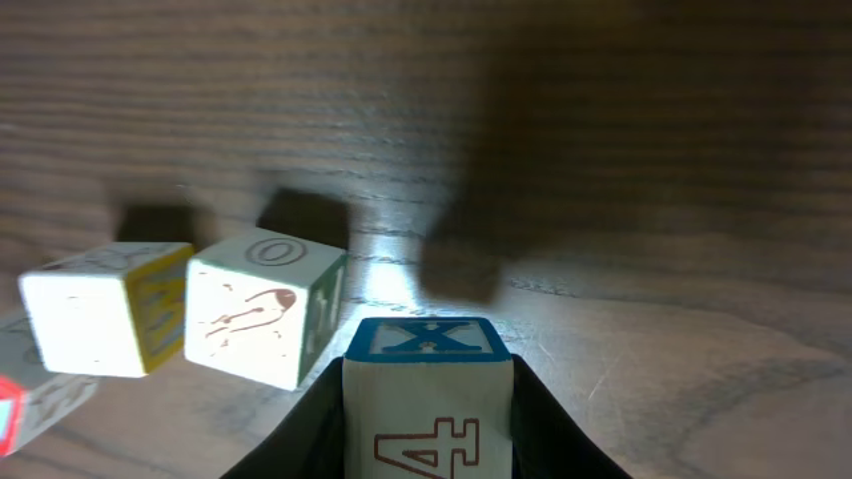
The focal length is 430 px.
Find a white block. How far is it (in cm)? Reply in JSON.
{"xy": [264, 288], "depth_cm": 10.1}
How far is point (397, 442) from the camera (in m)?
0.077
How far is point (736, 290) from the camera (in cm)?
11.3
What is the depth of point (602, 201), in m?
0.113
